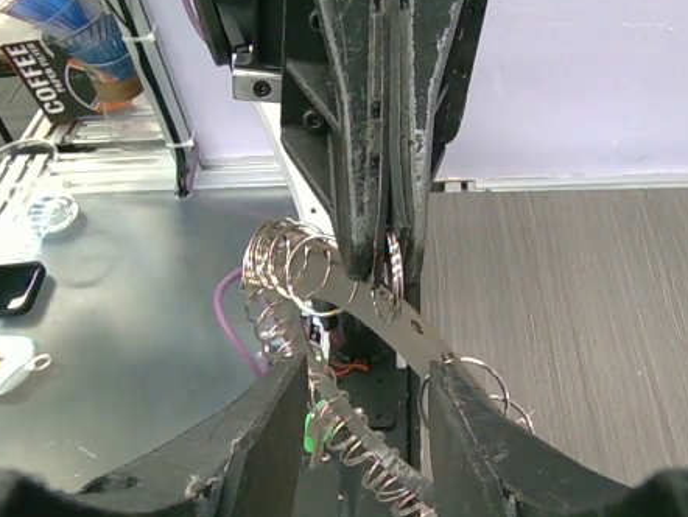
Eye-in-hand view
Q1. Compute the depth of the flat silvery key blade seen at column 397, row 326 in camera coordinates. Measure in metres. Just the number.
A1. 0.146

Q2. Taking 0.2 m as the threshold, is pixel column 338, row 5 beyond it from the camera?
A2. no

Q3. camera distance: pixel column 511, row 136 less than pixel column 187, row 457?
A3. no

Q4. Give me the range from the camera to pixel column 564, row 382. Measure in metres. Just the number.
A4. 0.580

Q5. does pixel column 487, row 136 exceed 0.4 m in distance from the camera
A5. yes

